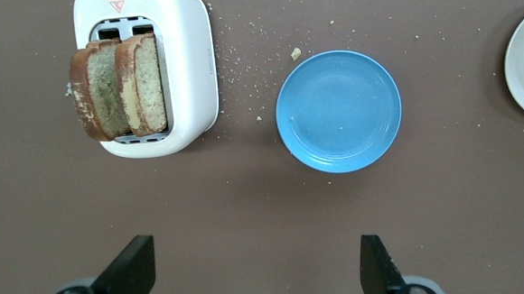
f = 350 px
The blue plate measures 199 mm across.
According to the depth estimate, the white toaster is 443 mm from the camera.
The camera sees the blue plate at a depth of 572 mm.
